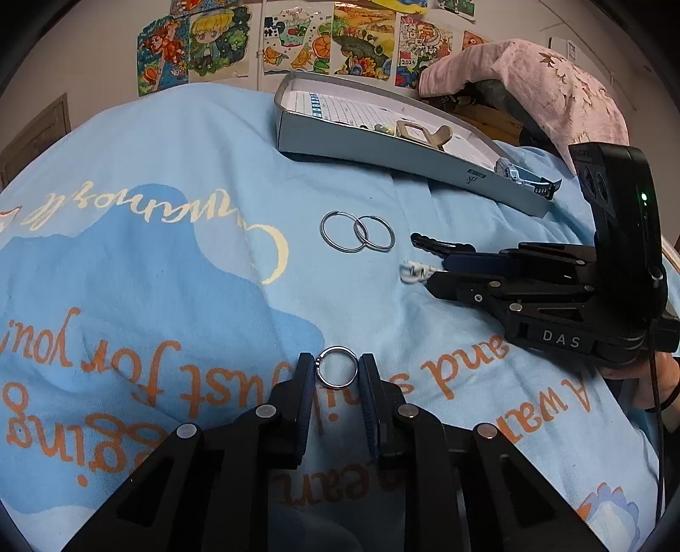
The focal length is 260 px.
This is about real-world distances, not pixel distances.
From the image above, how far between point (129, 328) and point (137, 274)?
2.7 centimetres

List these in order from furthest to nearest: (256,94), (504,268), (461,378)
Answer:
(256,94) → (504,268) → (461,378)

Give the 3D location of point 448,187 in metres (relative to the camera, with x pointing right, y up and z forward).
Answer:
(0.109, 0.106, 0.222)

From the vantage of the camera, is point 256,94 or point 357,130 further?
point 256,94

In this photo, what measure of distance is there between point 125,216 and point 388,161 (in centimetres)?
19.5

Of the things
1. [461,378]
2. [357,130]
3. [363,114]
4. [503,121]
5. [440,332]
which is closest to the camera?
[461,378]

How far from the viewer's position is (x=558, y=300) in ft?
0.338

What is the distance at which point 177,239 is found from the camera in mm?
107

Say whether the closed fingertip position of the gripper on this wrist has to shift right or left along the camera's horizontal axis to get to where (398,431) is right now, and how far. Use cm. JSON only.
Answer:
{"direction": "right", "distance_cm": 1.9}

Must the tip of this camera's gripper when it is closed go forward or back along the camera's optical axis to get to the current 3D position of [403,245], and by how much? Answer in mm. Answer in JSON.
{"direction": "forward", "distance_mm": 30}

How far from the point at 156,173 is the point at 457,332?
20.1cm

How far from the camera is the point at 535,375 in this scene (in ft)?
0.316

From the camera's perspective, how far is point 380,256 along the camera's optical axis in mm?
149

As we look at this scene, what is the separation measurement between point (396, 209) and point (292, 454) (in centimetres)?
16.9

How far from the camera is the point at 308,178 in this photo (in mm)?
177

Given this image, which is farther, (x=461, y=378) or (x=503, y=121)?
(x=503, y=121)

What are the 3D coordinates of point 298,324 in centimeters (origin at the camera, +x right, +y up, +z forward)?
(-1.7, -1.2, 11.4)

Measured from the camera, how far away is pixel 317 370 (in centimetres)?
10.7

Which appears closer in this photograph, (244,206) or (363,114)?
(244,206)

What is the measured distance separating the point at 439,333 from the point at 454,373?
25 millimetres

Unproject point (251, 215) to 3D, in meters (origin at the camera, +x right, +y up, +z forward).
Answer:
(-0.047, 0.046, 0.137)

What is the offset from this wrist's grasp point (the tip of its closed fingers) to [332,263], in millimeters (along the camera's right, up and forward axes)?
(-2, 52, 4)

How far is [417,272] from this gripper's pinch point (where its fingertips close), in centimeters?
7.1

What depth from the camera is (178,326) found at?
0.083 meters

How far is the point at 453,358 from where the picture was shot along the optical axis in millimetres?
108

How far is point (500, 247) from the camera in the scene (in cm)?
17.8
